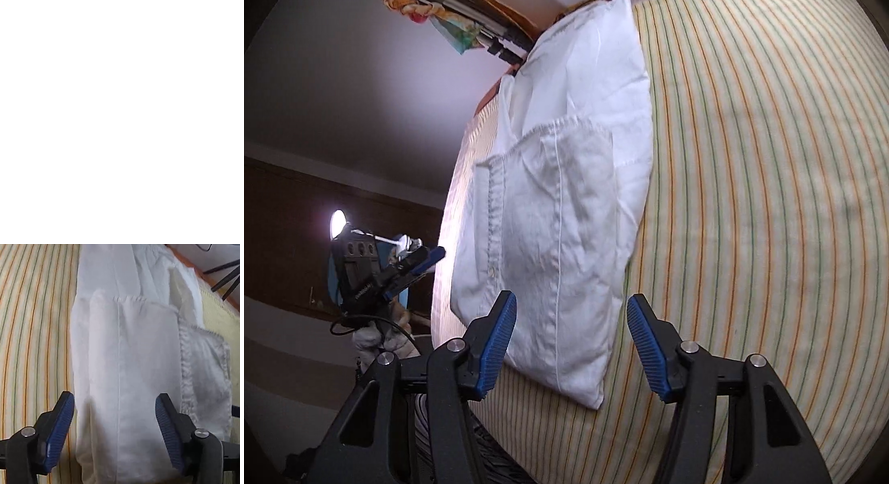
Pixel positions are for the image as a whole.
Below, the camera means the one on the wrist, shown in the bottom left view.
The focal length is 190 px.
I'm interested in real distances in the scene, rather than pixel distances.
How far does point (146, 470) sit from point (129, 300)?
0.144 meters

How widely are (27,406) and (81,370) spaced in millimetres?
56

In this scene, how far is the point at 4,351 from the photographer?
13.6 centimetres

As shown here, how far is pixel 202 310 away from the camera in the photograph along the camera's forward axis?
13.97 inches

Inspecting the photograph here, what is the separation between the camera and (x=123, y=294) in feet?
0.731

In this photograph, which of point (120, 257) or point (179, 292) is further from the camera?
point (179, 292)

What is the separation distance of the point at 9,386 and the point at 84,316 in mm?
95

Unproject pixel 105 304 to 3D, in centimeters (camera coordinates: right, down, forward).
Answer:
(-1.2, -5.0, 15.5)

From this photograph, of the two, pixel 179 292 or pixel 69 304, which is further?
pixel 179 292

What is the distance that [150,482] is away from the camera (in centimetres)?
13.5

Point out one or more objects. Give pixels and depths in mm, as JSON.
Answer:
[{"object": "white garment", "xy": [135, 354], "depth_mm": 152}]

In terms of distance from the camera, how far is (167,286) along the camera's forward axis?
307mm

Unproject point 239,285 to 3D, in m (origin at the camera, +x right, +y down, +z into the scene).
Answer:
(0.491, -0.300, 0.606)

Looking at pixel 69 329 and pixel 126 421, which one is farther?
pixel 69 329

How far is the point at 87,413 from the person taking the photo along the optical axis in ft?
0.471

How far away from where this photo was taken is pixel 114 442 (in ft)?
0.421

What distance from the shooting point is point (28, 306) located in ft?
0.523

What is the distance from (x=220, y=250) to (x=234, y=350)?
1.020ft
